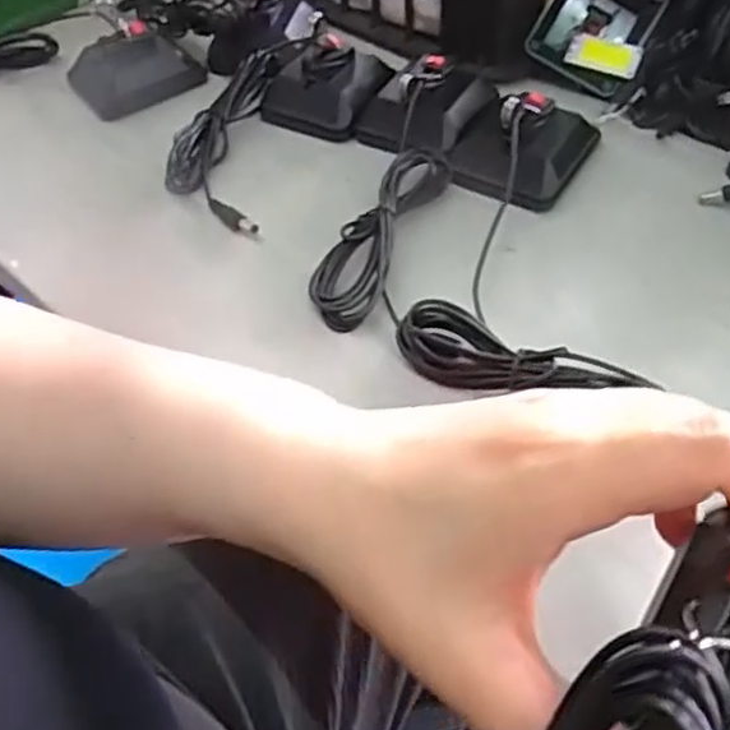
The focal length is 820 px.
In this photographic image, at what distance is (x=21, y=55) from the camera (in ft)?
1.938

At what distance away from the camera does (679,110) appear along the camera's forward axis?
1.598ft

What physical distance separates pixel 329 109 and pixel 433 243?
0.123 meters

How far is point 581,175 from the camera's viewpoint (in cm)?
46.6

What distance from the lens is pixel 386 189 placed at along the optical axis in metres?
0.446

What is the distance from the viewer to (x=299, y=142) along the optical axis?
51.2 cm

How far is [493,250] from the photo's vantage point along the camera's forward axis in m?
0.430

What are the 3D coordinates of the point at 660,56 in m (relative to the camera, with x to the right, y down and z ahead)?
(0.185, -0.193, 0.493)

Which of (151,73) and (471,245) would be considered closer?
(471,245)

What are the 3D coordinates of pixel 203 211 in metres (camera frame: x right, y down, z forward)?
(-0.095, -0.091, 0.478)

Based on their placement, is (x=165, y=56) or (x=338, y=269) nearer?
(x=338, y=269)

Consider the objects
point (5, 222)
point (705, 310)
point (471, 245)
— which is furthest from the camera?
point (5, 222)

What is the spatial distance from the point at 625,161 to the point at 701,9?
0.143 metres

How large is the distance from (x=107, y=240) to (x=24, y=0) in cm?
27.1

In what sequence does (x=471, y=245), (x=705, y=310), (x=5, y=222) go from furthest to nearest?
(x=5, y=222)
(x=471, y=245)
(x=705, y=310)

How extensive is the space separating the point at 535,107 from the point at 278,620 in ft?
1.058

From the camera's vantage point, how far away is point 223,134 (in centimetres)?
50.6

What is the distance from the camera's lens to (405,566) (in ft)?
0.680

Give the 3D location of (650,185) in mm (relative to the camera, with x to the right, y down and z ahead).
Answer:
(162, -102, 453)

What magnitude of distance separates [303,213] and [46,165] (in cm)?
19.7

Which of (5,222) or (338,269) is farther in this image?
(5,222)

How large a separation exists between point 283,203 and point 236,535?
0.880 feet

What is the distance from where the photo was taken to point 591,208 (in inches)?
17.51
